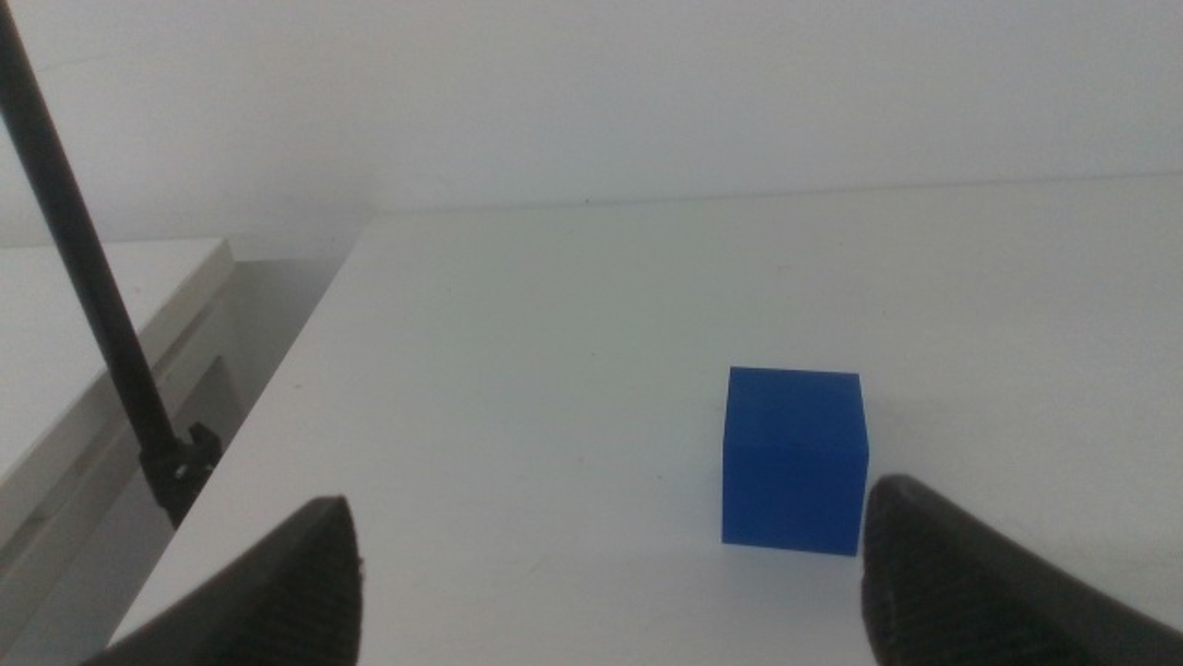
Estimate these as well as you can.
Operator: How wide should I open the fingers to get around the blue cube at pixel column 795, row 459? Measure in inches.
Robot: 2.0 in
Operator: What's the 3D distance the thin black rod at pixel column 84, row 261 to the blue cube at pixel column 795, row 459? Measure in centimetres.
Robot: 34.8 cm
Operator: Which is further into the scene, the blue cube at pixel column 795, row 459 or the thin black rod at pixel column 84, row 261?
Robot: the thin black rod
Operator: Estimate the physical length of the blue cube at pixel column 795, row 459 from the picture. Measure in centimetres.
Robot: 7.0 cm
